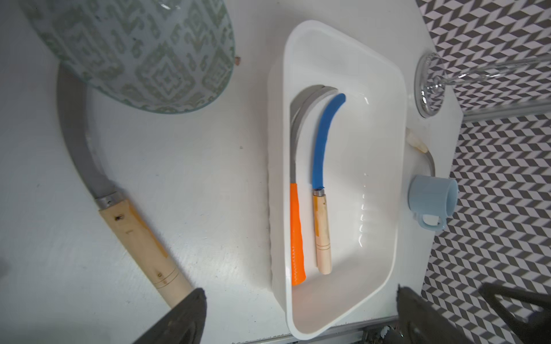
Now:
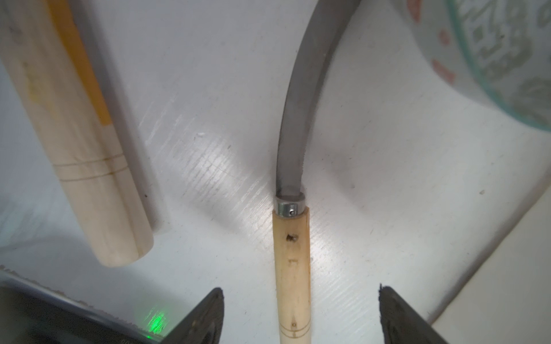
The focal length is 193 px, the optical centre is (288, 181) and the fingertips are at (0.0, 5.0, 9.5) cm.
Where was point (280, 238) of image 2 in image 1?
[110, 221]
